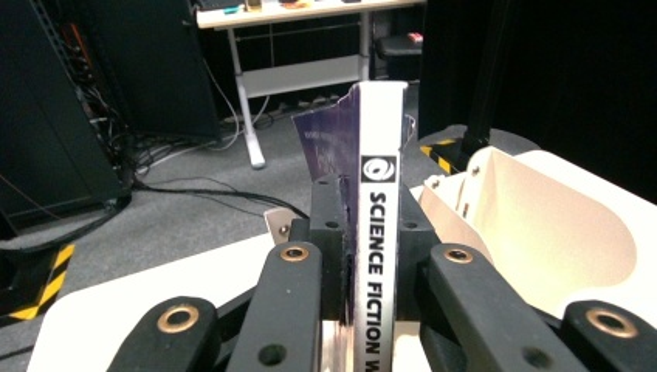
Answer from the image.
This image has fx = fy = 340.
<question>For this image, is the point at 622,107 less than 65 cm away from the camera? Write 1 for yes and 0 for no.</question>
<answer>0</answer>
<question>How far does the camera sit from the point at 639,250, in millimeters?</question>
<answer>228</answer>
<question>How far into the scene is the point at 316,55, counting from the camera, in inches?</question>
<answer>77.1</answer>
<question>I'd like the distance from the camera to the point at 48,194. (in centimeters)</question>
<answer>141.0</answer>
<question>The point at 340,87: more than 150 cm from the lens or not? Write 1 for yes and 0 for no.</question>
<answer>1</answer>
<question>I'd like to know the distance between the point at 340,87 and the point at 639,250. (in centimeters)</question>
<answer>225.3</answer>
